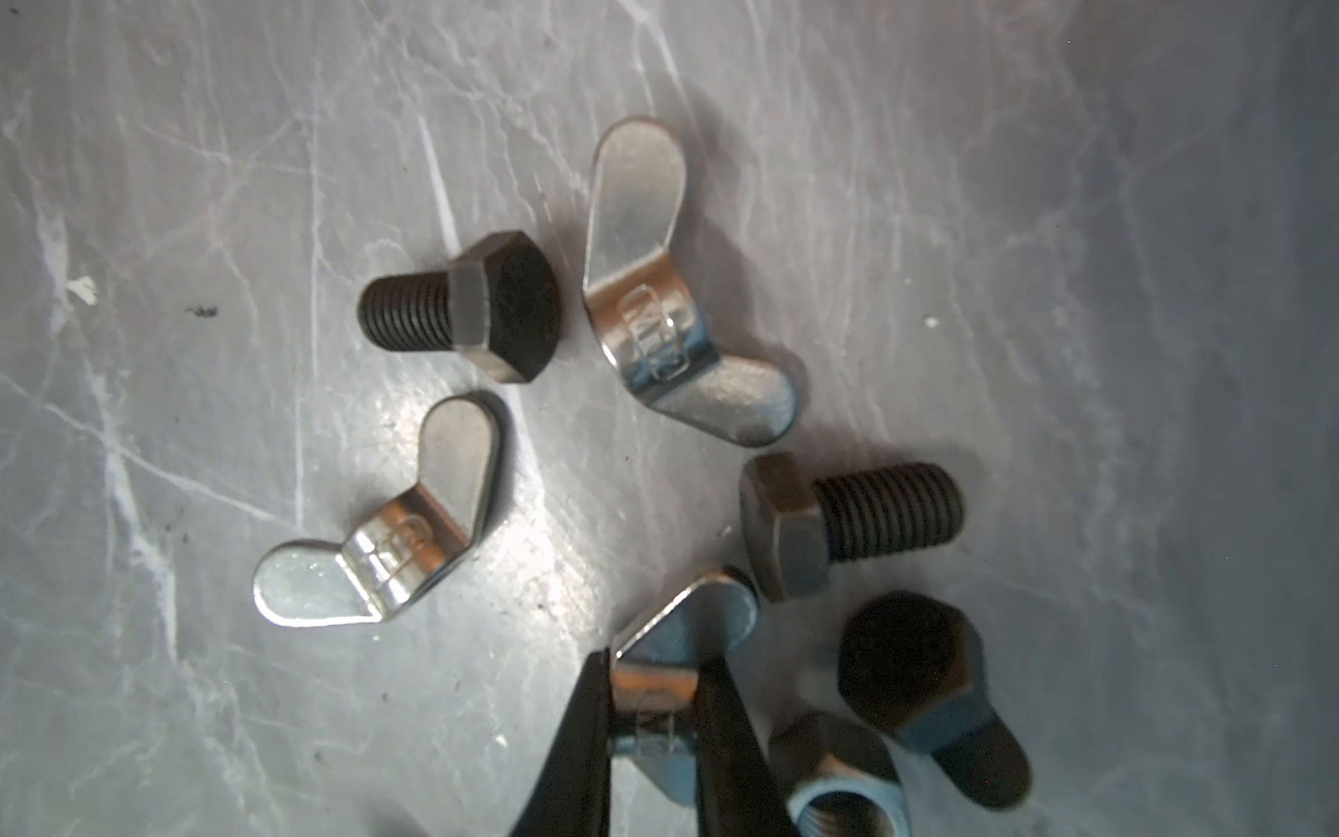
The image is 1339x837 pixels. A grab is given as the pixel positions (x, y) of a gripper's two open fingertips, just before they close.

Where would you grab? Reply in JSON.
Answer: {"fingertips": [[517, 500], [534, 107]]}

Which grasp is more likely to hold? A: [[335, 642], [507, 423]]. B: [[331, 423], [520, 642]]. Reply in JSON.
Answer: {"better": "B", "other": "slips"}

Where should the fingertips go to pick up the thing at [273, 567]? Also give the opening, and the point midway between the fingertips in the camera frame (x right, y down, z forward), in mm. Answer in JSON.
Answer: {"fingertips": [[358, 450], [490, 612]], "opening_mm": 42, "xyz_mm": [-48, 24, 98]}

